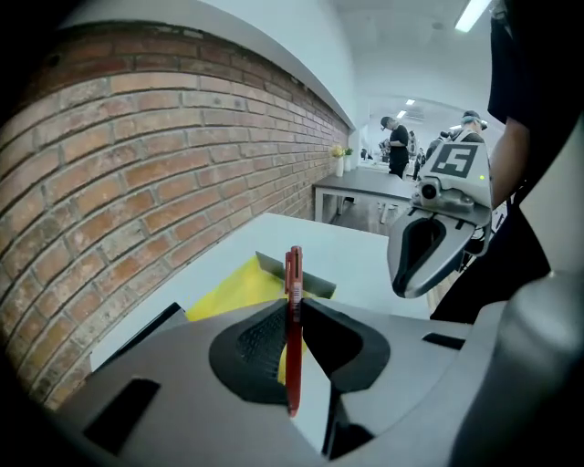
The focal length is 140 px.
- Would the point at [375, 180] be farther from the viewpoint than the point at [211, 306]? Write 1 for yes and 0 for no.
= 1
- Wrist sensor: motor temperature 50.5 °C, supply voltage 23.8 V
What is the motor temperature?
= The motor temperature is 50.5 °C.
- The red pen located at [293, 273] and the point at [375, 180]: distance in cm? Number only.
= 140.4
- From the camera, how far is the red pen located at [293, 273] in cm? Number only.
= 12.0
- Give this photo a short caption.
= Gripper at work beside a brick wall
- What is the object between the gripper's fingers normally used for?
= Writing or drawing
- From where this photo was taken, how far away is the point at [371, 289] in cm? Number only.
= 25.4
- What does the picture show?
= A gripper holds a red pen above a white table beside a brick wall, with another gripper and people in the background.
